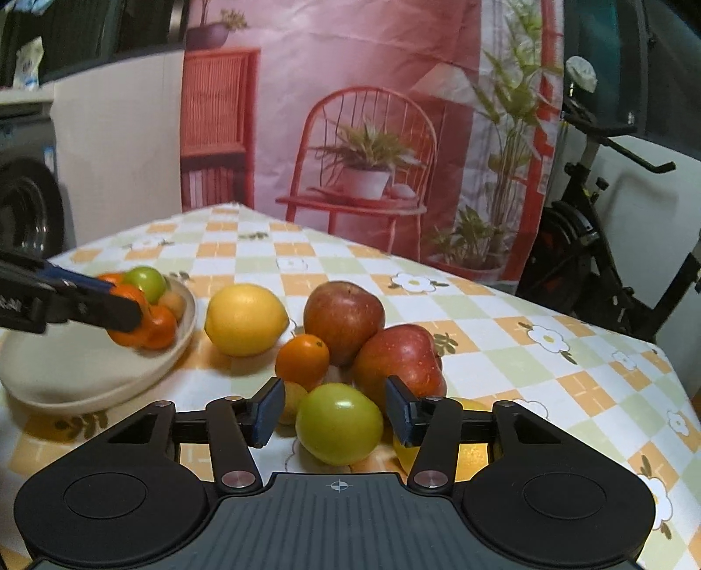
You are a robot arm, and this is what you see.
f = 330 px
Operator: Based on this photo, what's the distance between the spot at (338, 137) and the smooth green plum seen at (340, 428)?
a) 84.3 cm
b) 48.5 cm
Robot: a)
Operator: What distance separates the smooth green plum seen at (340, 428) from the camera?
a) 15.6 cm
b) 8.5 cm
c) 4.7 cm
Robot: a)
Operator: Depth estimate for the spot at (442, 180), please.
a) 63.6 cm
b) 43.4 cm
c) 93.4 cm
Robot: c)
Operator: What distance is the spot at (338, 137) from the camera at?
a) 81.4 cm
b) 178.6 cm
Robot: a)
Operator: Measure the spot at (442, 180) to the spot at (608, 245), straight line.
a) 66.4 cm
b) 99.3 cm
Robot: a)
